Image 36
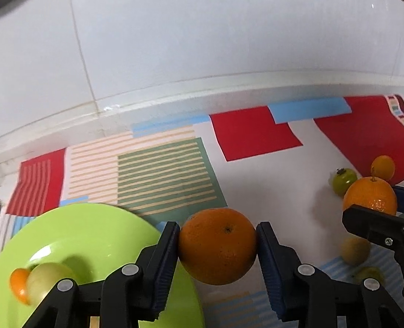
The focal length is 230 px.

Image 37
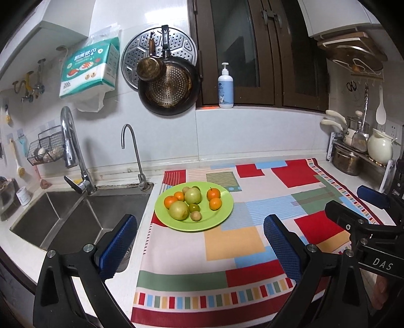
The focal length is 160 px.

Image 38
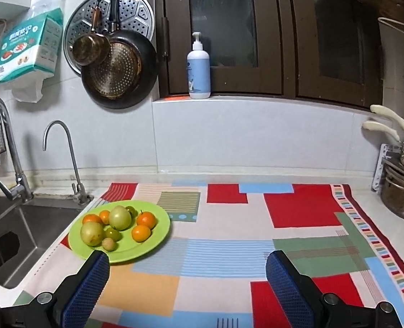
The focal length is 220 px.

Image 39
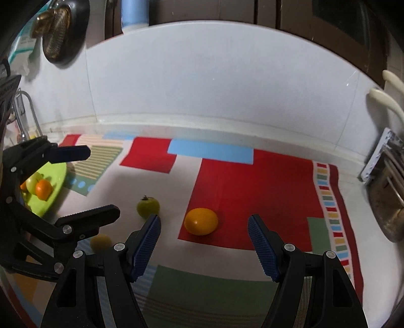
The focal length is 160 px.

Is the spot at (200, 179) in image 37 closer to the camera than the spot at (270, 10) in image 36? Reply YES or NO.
NO
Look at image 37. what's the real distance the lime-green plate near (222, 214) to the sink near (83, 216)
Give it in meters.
0.497 metres
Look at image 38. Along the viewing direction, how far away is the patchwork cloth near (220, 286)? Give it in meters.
0.298 metres
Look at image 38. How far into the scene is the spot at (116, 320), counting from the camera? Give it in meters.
0.229 metres
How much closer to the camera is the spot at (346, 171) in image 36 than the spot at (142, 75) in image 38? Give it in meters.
0.314 metres
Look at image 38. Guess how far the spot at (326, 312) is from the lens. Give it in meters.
0.059 metres
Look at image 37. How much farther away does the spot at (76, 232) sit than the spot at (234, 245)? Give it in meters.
0.075 metres
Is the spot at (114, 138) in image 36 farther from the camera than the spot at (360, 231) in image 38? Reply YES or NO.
NO
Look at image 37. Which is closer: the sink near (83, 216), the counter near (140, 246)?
The counter
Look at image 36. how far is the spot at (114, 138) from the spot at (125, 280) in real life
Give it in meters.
0.245 metres
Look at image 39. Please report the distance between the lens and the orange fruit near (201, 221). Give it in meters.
0.160 metres
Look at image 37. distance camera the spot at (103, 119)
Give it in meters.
0.529 metres
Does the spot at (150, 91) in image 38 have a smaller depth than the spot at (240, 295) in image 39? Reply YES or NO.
NO
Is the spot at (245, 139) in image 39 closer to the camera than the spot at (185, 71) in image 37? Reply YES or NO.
YES
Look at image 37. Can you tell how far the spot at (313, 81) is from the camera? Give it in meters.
0.551 metres
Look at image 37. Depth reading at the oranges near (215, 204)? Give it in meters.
0.401 metres
